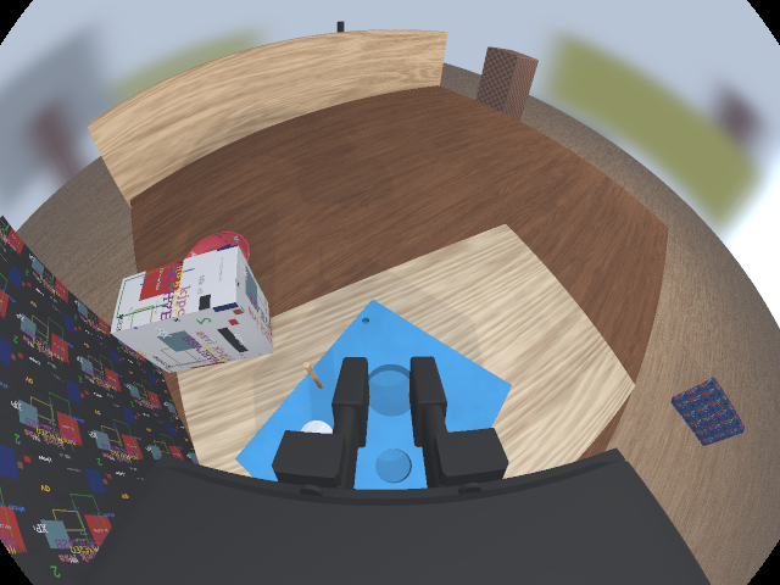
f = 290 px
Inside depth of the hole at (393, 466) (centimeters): 1.2 cm
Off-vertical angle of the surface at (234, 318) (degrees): 0°
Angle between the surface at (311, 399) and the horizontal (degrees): 0°
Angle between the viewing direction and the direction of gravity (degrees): 33°
